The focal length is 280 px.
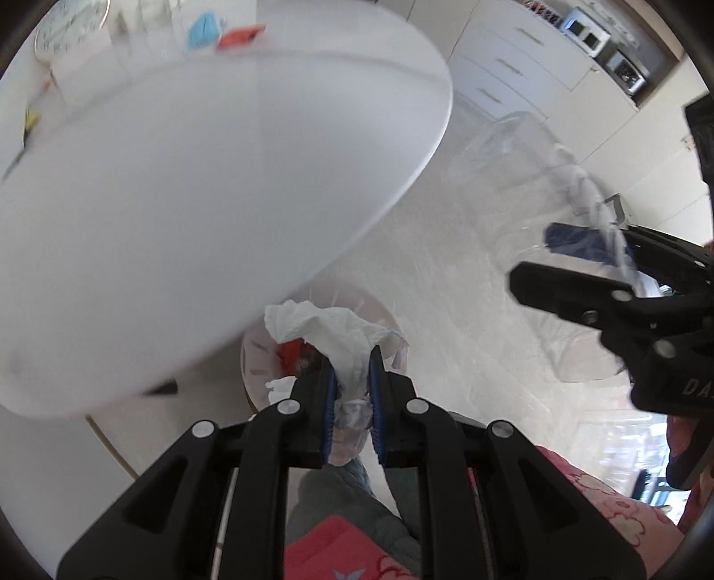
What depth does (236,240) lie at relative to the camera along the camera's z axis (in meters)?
0.186

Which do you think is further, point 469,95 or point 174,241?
point 469,95

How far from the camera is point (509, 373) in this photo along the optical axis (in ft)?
3.330

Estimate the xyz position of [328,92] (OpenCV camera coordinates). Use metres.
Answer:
(-0.027, -0.226, 0.253)

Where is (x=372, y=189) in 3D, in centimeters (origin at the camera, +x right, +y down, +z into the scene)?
(1.7, -8.5, 22.0)

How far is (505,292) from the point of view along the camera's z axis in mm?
1117

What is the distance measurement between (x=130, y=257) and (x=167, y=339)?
7.8 cm

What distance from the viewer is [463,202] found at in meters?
1.212

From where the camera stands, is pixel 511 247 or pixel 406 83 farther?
pixel 511 247

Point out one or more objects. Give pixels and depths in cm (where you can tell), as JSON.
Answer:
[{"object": "round white counter", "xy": [214, 188], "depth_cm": 19.5}, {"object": "pale floor", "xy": [469, 357], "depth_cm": 99.8}, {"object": "clear plastic bag", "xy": [383, 312]}, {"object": "crumpled white tissue", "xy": [330, 330], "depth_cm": 10.4}]

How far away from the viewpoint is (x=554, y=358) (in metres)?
1.083

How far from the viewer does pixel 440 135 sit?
10.36 inches

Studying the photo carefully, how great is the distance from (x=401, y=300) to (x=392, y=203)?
80.5 cm

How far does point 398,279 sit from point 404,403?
0.965 meters

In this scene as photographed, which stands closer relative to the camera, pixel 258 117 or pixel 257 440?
pixel 257 440

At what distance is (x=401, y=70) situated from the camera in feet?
0.981

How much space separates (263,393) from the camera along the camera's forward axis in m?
0.405

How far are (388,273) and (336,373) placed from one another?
0.945m
